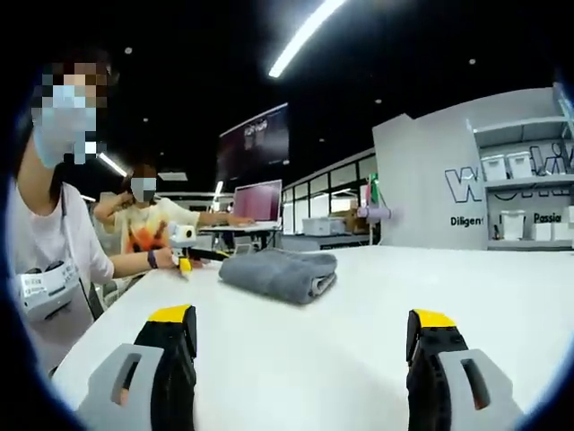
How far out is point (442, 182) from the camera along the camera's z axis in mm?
2028

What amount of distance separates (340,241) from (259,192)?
1775 mm

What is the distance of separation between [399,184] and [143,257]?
9.712 feet

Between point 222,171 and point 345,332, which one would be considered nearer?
point 345,332

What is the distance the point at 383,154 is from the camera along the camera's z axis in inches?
105.83

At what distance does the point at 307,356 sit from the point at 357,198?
4.377m

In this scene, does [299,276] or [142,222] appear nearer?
[299,276]

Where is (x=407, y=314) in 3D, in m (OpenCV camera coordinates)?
(0.153, 0.125, 0.212)

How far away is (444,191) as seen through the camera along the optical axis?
79.45 inches

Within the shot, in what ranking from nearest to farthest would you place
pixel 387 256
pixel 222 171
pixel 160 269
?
pixel 160 269 → pixel 387 256 → pixel 222 171

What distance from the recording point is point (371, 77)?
1731 mm

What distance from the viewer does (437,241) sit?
2.119m

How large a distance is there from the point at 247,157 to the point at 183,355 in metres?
1.061

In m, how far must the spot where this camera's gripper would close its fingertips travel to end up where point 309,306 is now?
0.169

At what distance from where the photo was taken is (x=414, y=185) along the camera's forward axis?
2.339 metres

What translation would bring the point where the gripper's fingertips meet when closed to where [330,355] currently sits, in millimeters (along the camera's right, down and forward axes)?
(20, 71, 25)

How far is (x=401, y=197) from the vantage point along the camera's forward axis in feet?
8.176

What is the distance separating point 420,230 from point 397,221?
37.5 cm

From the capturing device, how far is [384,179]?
105.96 inches

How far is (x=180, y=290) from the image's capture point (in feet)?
1.070

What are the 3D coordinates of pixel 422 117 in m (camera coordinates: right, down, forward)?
(1.931, -1.681, 2.118)

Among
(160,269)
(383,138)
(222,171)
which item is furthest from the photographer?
(383,138)

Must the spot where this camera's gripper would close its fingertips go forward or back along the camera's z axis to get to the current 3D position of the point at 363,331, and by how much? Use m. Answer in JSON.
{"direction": "forward", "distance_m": 0.062}

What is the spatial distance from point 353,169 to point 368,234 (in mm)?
2090

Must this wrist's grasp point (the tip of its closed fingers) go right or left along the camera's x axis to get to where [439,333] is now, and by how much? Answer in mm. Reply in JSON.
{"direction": "right", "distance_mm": 57}

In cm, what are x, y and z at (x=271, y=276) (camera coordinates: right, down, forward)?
(-4.7, 8.8, 32.1)
